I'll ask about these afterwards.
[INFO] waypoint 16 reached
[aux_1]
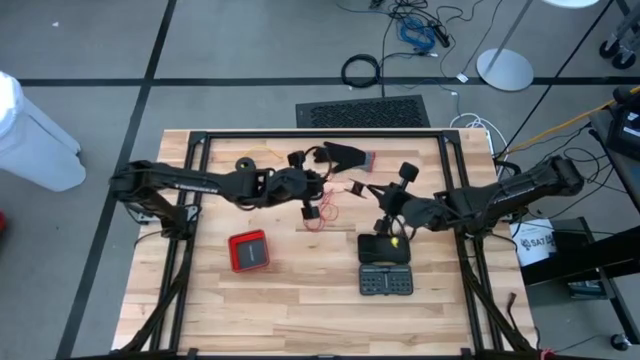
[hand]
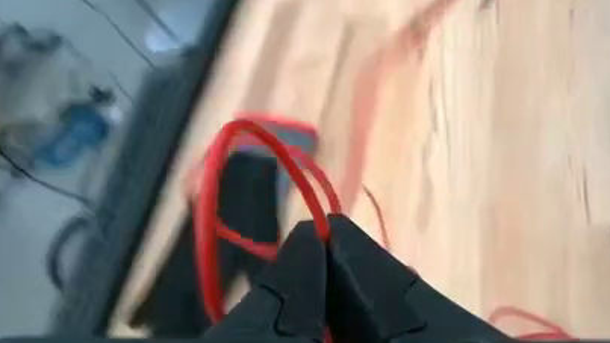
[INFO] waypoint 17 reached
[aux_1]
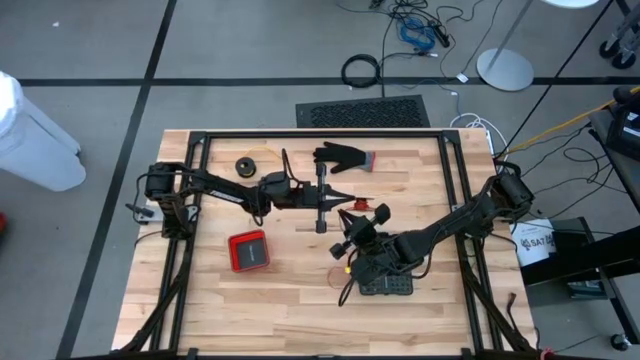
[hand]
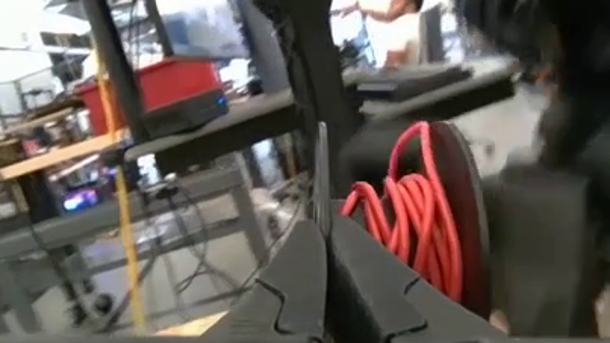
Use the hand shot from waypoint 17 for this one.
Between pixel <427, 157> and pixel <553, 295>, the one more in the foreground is pixel <553, 295>.
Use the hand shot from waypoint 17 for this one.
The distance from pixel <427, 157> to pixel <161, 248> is 2126 millimeters.
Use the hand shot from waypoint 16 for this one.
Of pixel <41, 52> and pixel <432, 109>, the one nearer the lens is pixel <432, 109>.
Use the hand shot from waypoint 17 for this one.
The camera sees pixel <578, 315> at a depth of 117 millimeters.
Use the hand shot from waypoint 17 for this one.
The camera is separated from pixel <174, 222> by 2159 millimeters.
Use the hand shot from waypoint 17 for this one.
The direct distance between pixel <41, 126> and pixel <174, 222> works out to 729 millimeters.
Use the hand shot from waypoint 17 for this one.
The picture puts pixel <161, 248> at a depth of 2139 millimeters.
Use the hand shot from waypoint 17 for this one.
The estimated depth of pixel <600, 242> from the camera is 127 millimeters.
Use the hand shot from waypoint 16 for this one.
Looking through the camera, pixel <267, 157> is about 388 millimeters away.
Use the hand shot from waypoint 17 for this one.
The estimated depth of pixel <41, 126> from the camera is 2098 millimeters.
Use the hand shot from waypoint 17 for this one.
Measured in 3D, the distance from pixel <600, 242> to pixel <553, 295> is 21 millimeters.
